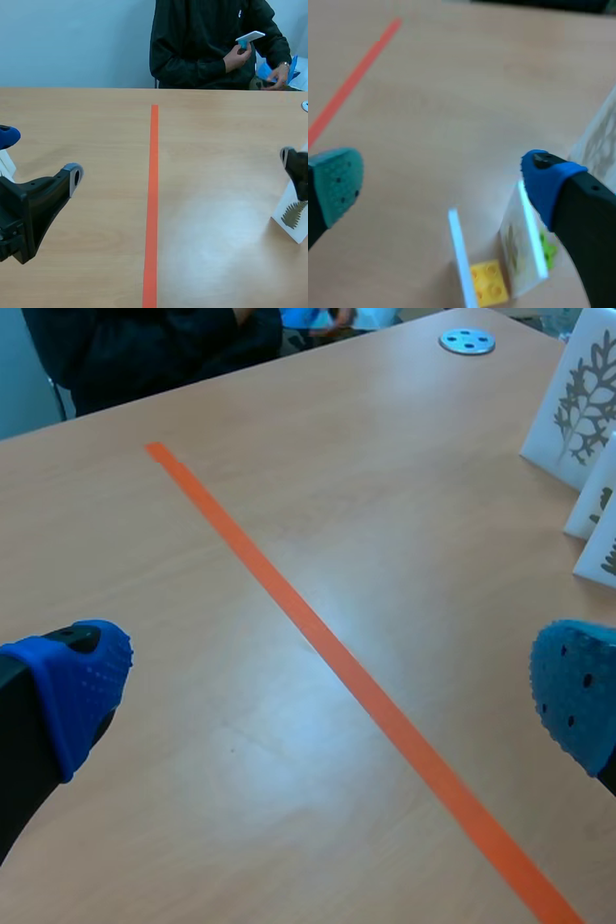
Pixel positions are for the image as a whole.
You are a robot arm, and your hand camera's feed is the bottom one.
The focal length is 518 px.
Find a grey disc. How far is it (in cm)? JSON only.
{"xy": [468, 343], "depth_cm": 68.9}
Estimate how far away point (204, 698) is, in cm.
35.4
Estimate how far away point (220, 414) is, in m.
0.558
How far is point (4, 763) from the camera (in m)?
0.079
